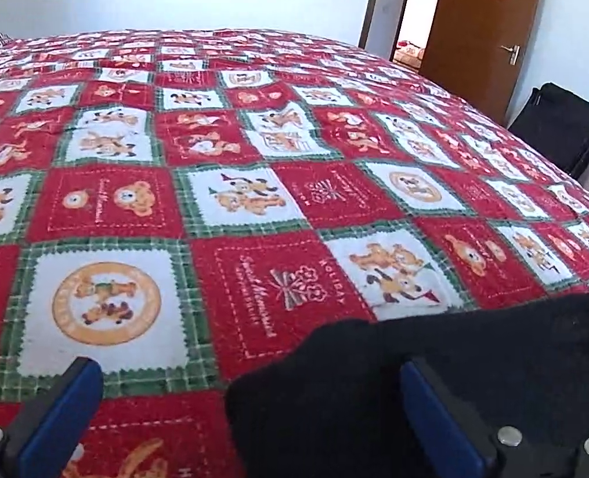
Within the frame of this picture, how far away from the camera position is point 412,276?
21.4 cm

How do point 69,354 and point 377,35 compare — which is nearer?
point 69,354

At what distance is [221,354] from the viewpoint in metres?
0.142

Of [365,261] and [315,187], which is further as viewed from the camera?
[315,187]

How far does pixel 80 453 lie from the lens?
0.089m

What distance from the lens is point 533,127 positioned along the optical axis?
72.13 inches

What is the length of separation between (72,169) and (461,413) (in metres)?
0.273

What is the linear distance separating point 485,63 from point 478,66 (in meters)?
0.081

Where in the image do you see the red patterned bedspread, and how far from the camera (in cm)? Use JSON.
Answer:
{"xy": [142, 212], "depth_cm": 20.4}

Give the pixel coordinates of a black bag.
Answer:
(560, 125)

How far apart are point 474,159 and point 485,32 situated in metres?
2.435

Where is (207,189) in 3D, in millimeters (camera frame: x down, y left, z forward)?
(-36, 61, 246)

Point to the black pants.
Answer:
[461, 386]

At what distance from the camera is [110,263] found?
163 millimetres

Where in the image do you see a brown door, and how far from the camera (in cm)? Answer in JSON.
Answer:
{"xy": [484, 15], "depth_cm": 199.1}

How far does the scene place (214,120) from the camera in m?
0.364

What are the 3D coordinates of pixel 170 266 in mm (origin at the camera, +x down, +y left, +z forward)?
(14, 64, 176)

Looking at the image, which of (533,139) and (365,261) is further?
(533,139)

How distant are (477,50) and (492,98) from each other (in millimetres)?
398

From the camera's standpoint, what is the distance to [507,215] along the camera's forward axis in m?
0.331

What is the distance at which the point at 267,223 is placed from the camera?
0.228m
